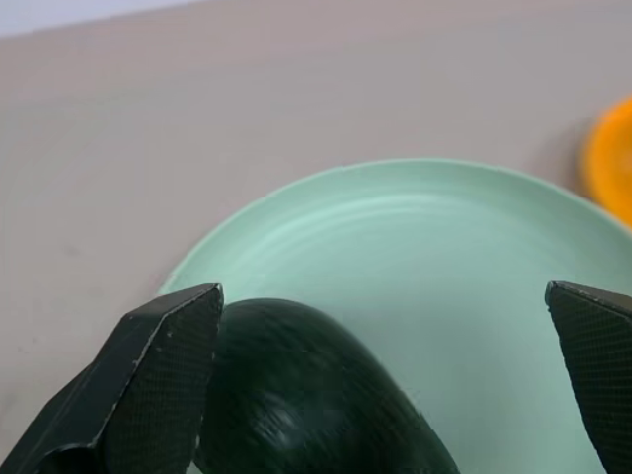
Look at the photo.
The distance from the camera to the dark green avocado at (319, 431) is 4.8 in.
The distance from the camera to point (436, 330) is 7.4 in.
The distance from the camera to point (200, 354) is 3.5 in.
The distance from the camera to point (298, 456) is 4.7 in.
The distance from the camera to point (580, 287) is 3.6 in.
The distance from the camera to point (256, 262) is 8.9 in.
